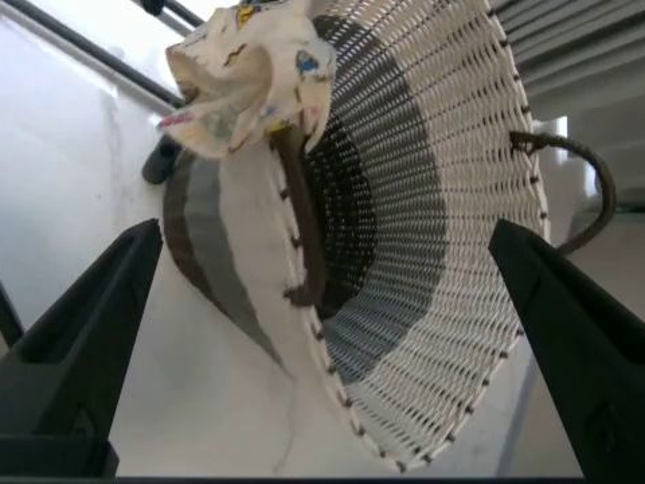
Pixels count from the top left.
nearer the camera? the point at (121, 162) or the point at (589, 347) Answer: point at (589, 347)
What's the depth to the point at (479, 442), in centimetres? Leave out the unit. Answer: 100.6
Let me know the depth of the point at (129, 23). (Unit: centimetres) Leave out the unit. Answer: 66.5
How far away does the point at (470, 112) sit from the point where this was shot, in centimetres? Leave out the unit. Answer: 52.8
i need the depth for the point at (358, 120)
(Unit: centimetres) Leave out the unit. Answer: 65.4
